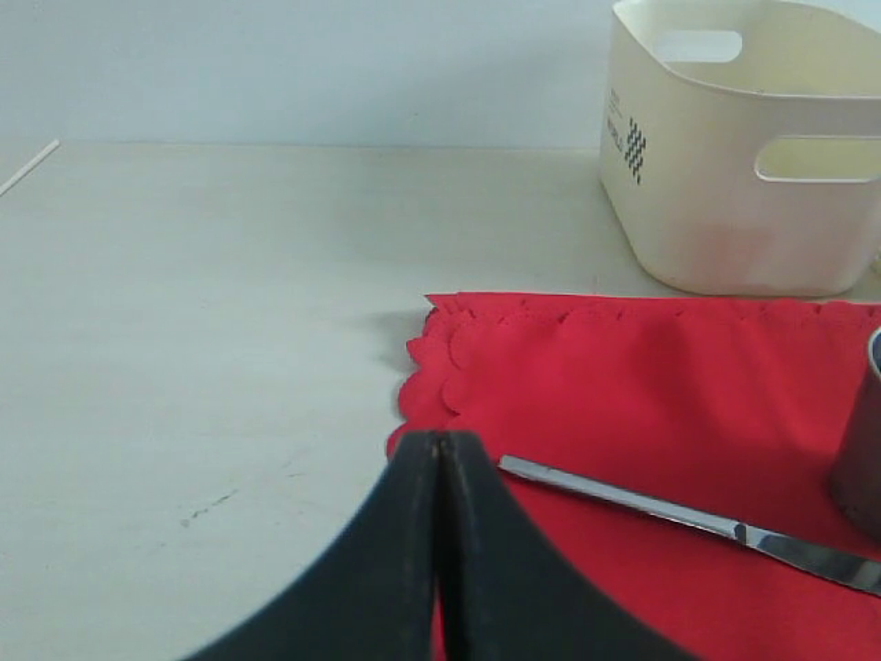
Determine the vertical component, in the gripper camera image, of the metal knife at (661, 512)'s offset from the gripper's pointing line.
(1) down 4.9 in (2) up 4.9 in
(1)
Tell me how far into the scene the metal knife at (661, 512) sits, measured from the camera.
(1) 19.6 in (2) 32.1 in (3) 7.3 in (4) 12.0 in
(4)
Relative to the gripper, how far over to the left or right is the metal knife at (661, 512)?
(1) right 3.9 in (2) left 3.9 in
(1)
